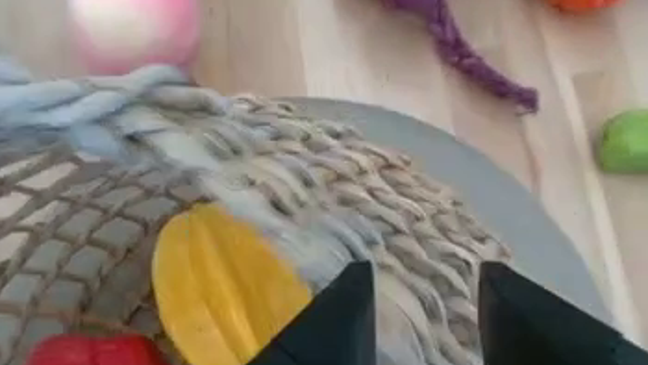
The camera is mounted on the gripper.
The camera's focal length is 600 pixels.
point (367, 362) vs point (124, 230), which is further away Point (124, 230).
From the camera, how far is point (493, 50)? ~16.5 inches.
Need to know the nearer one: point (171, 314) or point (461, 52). Point (171, 314).
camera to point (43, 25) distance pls ~16.2 inches.
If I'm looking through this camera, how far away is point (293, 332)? ~3.0 inches.
